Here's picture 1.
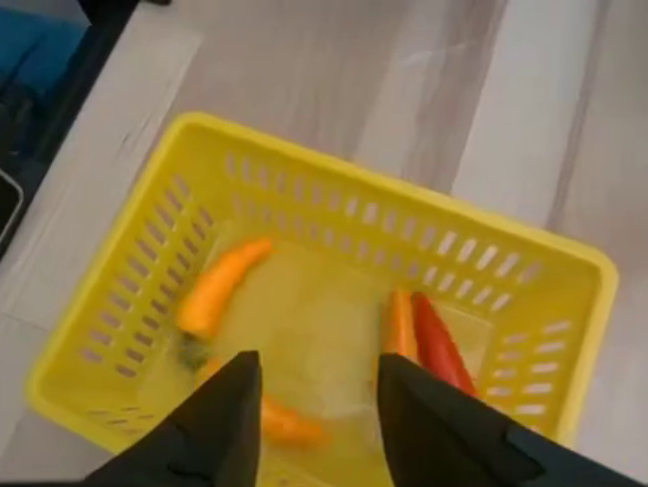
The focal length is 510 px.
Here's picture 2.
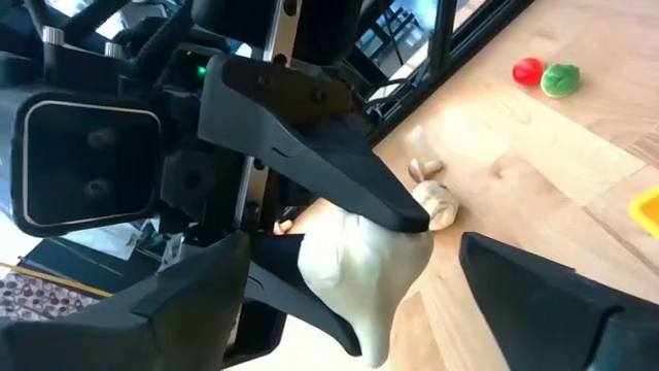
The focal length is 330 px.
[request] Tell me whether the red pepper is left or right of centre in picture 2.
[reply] Right.
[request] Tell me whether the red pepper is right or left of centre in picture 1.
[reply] Right.
